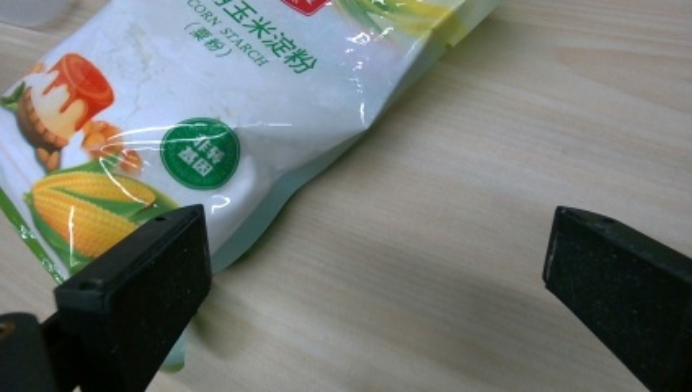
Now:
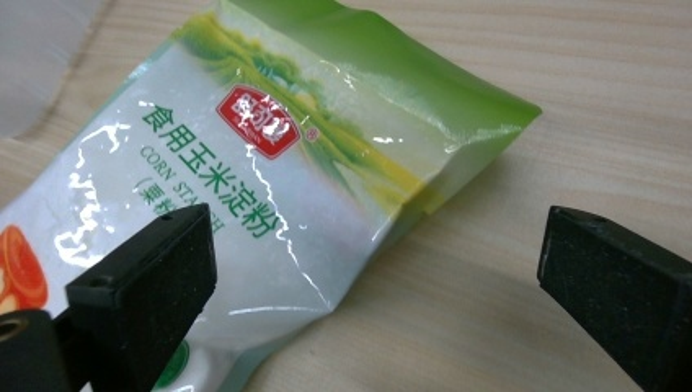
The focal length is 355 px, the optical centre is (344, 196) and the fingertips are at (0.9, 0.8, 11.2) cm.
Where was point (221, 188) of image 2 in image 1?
[263, 35]
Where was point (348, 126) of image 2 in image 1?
out of view
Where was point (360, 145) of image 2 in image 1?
out of view
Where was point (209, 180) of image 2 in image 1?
[252, 29]
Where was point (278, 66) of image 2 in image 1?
out of view
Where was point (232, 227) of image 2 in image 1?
[275, 64]
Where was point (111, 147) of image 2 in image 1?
out of view
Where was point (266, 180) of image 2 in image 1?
[304, 32]
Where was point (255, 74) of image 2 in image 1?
out of view
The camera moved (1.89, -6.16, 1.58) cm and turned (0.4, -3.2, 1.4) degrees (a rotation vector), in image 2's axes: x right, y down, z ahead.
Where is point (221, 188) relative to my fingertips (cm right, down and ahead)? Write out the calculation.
In image 1: (263, 35)
Lens distortion: small
Without the rotation = (263, 35) rotated by (-0.4, 3.2, -1.4) degrees = (280, 42)
Disparity in y = 42 - 188 = -146 px
Pixels from centre = 42 - 196 = -154 px
Depth = (focal length * move down - pixels from centre * move ahead) / disparity = (355 * (-6.16) - (-154) * 1.58) / (-146) = (-2186.8 - (-243.32)) / (-146) = -1943.48 / (-146) = 13.3 cm
Right of the camera = (x - centre x) * depth / focal length = (221 - 344) * 13.3 / 355 = -4.6 cm
Down from the camera = (y - centre y) * depth / focal length = (188 - 196) * 13.3 / 355 = -0.3 cm
Offset = (right, down, depth) - fingertips = (-4.6, -0.3, 13.3) - (0.9, 0.8, 11.2) = (-5.5, -1.1, 2.1) cm
Between the fingers? no
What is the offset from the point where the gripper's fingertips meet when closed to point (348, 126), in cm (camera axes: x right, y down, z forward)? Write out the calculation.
In image 1: out of view, so can't triangulate
Depth by eye ~ 12.4 cm
Right of the camera = (x - centre x) * depth / focal length = (348 - 344) * 12.4 / 355 = 0.1 cm
Down from the camera = (y - centre y) * depth / focal length = (126 - 196) * 12.4 / 355 = -2.4 cm
Offset = (right, down, depth) - fingertips = (0.1, -2.4, 12.4) - (0.9, 0.8, 11.2) = (-0.8, -3.2, 1.2) cm
Between the fingers? no
